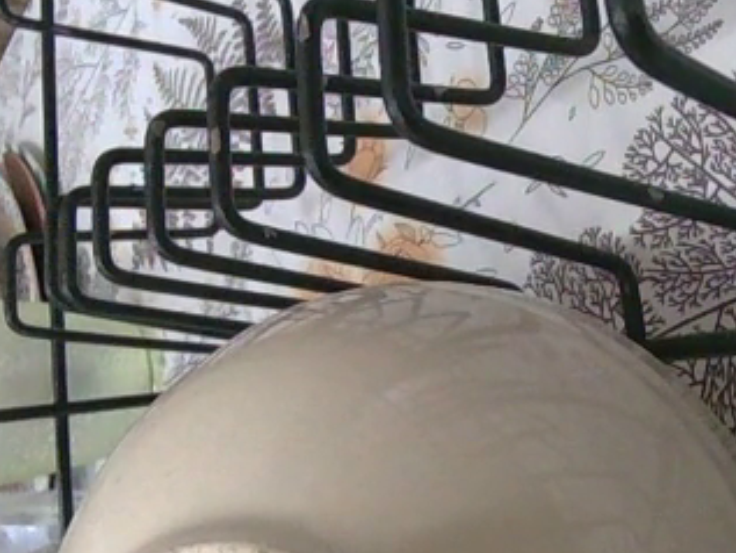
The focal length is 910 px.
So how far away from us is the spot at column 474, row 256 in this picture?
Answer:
about 21.8 cm
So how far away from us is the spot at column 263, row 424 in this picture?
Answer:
about 10.5 cm
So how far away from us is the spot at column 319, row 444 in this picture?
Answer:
about 10.0 cm
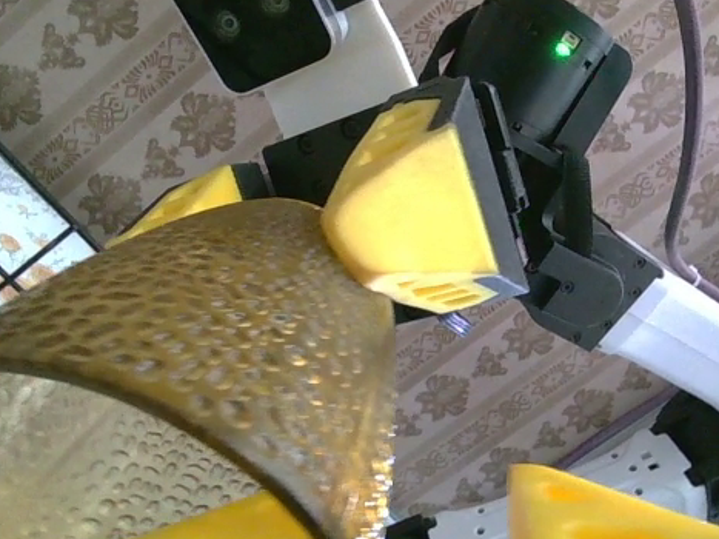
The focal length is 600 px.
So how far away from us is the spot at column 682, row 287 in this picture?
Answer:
about 31.8 cm
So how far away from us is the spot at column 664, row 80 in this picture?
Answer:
about 62.8 cm
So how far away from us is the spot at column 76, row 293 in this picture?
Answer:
about 7.4 cm
